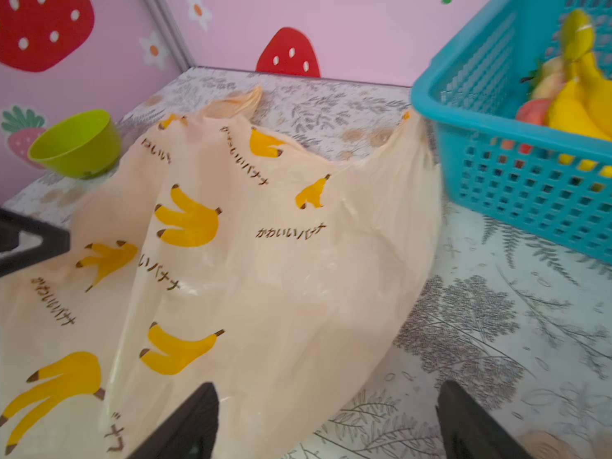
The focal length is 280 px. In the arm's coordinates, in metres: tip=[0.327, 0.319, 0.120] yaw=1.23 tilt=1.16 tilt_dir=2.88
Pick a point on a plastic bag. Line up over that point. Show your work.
Plastic bag: pixel (241, 271)
Spot straight below the gripper: (357, 438)
Gap right in the image ≈ -0.088 m
Gap up in the image ≈ 0.110 m
Image right, in the arm's axes = (cos(yaw), sin(yaw)) = (cos(1.23), sin(1.23)) = (0.334, 0.942)
Image up, in the arm's axes = (-sin(yaw), cos(yaw)) = (-0.942, 0.334)
Move = gap right × image right + gap up × image up = -0.088 × (0.334, 0.942) + 0.110 × (-0.942, 0.334) = (-0.133, -0.046) m
New position = tip + move = (0.327, 0.319) + (-0.133, -0.046) = (0.194, 0.273) m
Distance to move = √((-0.133)² + (-0.046)²) = 0.141 m
Lined up before moving (within 0.02 m)? 0.141 ≥ 0.02, so no
